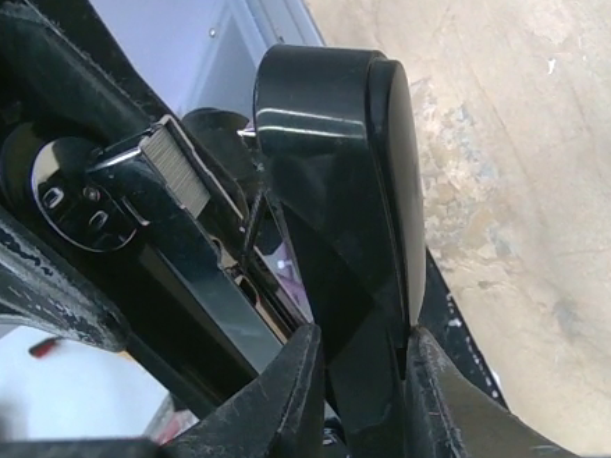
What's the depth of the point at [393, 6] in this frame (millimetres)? Roughly 421 millimetres.
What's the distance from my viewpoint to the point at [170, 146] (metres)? About 0.143 metres from the camera.
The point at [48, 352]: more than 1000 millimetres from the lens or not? Yes.
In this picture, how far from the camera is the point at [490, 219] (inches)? About 14.0 inches from the camera.
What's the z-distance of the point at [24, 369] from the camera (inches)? The depth is 95.1 inches.
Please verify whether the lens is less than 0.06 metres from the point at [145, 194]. No.
